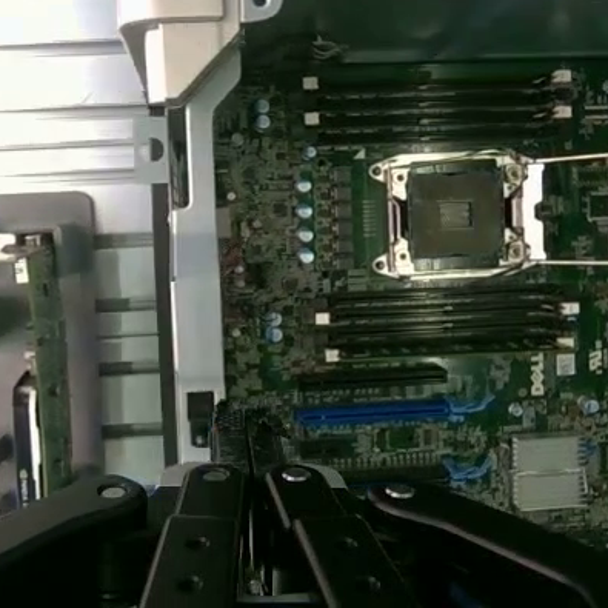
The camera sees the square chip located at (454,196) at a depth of 36 cm.
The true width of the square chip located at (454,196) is 6 cm.
